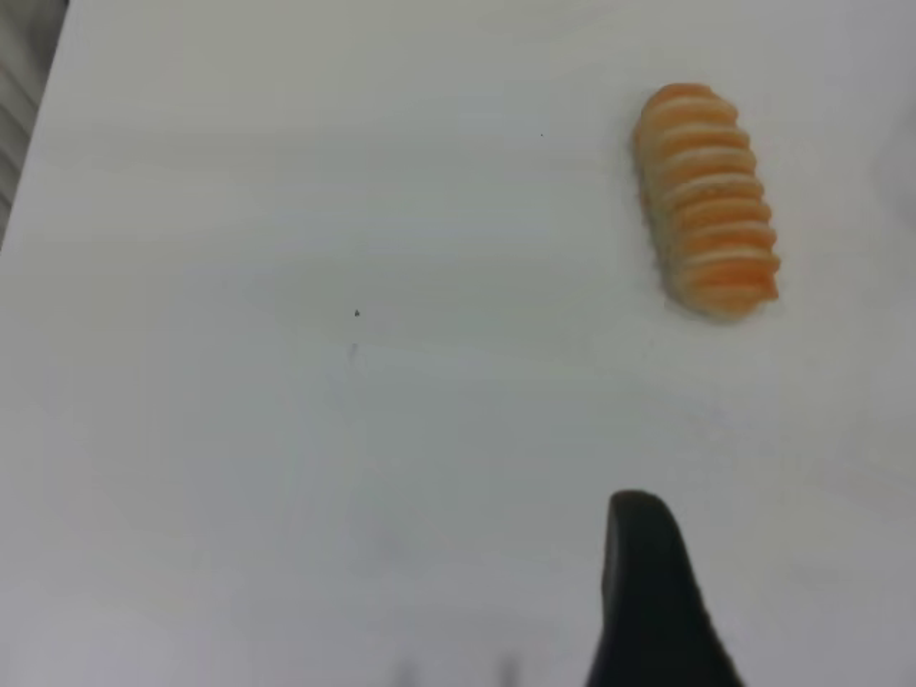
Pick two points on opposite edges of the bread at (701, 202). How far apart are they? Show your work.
Physical size ≈ 6.5 cm
Edge pixels: (647, 217), (761, 186)
Apparent size = √((761 - 647)² + (217 - 186)²) = 118 px
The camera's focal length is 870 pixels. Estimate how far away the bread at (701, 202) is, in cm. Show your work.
Depth = focal length × physical size / apparent size = 870 × 6.5 / 118 = 47.9 cm
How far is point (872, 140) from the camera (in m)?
0.549
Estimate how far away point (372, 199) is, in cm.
52.5
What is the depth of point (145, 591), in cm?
43.7
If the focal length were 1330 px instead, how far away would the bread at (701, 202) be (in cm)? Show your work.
Depth = focal length × physical size / apparent size = 1330 × 6.5 / 118 = 73.3 cm
